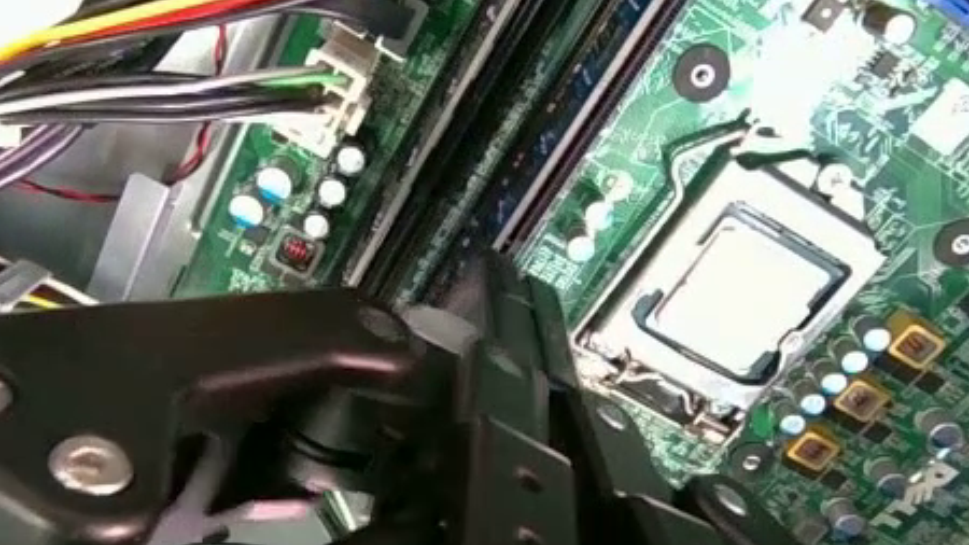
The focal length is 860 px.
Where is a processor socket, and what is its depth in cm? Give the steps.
Position in the image: (752, 268)
Edges: (638, 399), (813, 192)
Size in pixels = sqrt((813 - 638)^2 + (399 - 192)^2) = 271 px
True size: about 6.5 cm
Distance from the camera = focal length * true size / size in pixels = 860 * 6.5 / 271 = 20.6 cm
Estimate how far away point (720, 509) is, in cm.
12.0
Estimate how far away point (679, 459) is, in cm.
23.3
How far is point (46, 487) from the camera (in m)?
0.07
